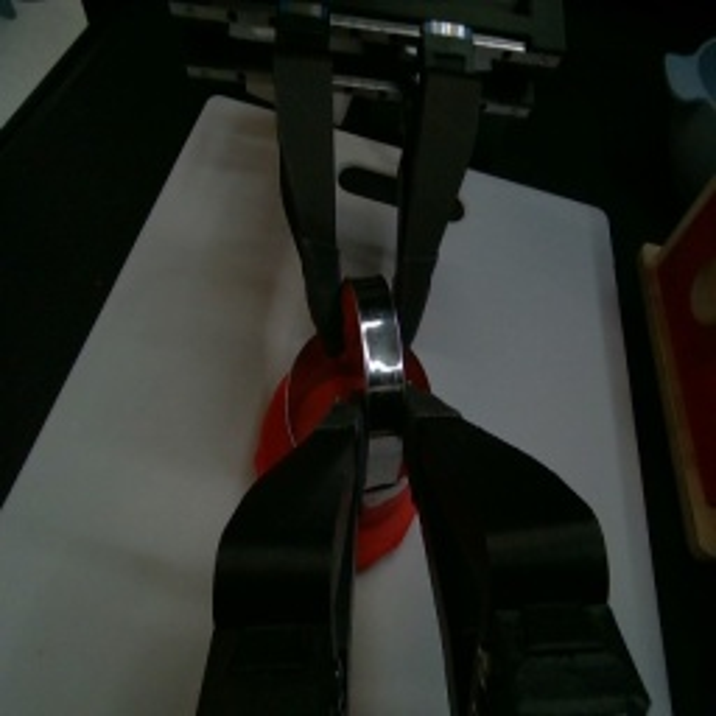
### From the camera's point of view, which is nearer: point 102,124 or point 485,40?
Point 485,40.

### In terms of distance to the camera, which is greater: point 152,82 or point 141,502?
Point 152,82.

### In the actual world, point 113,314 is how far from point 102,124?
11.9 cm.

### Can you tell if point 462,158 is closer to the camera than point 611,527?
Yes.

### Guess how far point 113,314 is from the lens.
22.6 cm.

